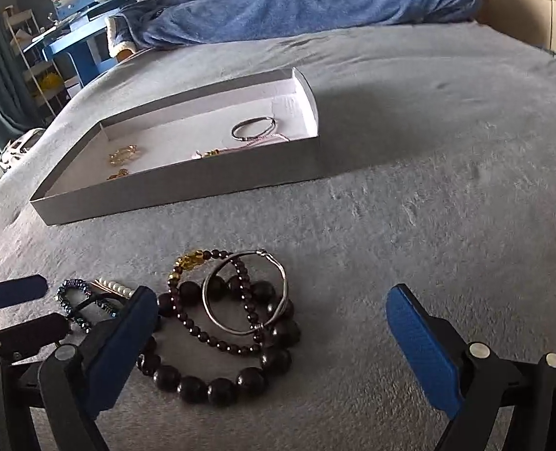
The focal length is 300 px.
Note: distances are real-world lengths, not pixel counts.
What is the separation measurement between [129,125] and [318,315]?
370mm

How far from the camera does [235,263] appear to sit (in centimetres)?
17.0

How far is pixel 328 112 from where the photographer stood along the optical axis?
0.309 m

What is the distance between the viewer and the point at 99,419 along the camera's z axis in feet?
0.369

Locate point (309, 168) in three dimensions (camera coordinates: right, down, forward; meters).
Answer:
(0.023, -0.042, 0.219)

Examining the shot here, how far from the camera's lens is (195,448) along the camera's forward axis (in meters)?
0.103

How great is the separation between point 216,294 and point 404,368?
0.351 ft

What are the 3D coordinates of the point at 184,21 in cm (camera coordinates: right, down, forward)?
(-33.3, -73.0, 86.2)

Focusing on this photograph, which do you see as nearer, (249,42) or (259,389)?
(259,389)

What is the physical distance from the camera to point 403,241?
0.169 metres

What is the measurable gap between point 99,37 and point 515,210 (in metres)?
2.325

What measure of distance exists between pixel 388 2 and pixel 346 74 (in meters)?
0.603

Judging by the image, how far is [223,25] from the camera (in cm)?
85.8

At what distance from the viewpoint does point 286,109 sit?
0.324 metres

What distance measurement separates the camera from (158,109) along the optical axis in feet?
1.179

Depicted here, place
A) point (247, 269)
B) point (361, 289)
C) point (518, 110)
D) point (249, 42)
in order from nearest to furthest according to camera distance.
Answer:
point (361, 289), point (247, 269), point (518, 110), point (249, 42)

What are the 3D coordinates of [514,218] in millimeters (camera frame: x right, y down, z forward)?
(161, -2, 157)

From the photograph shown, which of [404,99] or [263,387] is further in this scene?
[404,99]

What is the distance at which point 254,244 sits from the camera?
191 mm

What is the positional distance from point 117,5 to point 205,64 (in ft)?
3.385

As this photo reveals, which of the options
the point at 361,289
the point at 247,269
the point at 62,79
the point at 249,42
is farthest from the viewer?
the point at 62,79

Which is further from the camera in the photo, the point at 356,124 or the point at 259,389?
the point at 356,124

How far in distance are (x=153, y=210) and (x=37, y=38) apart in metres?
1.713
